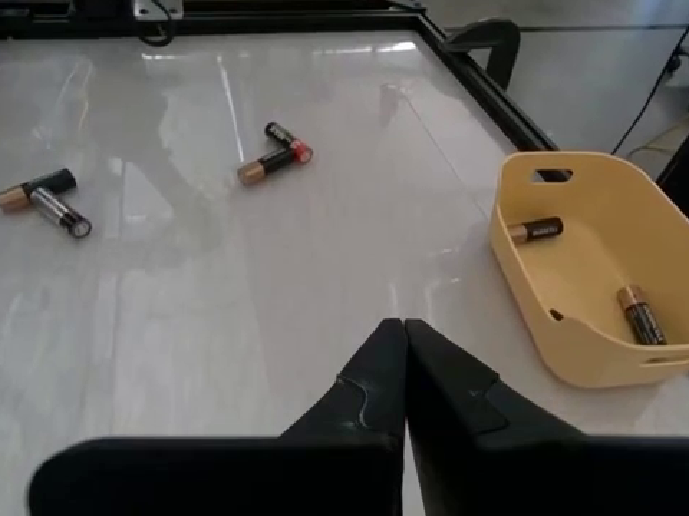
will need to grip the yellow bin, how wide is it 11.4 cm
I want to know how far the yellow bin is from the camera. 31.7 cm
If you measured straight from the yellow bin located at x=627, y=242 to the dark battery located at x=276, y=131 with a ruler, what would you get? 27.9 cm
